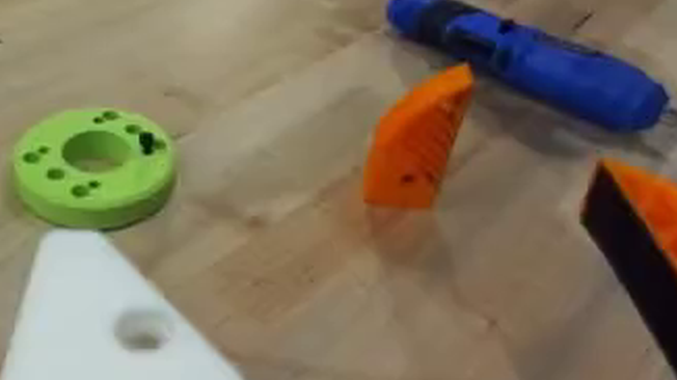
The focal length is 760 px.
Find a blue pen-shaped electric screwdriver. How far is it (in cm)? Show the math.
Pixel: (586, 82)
Edge pixels: (527, 93), (551, 36)
Apparent span = sqrt((551 - 527)**2 + (93 - 36)**2) = 62 px
Physical span ~ 4.3 cm
Depth = focal length * physical span / apparent span = 760 * 4.3 / 62 = 52.7 cm
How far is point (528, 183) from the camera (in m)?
0.47
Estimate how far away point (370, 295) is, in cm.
38.1
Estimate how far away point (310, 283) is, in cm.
38.3
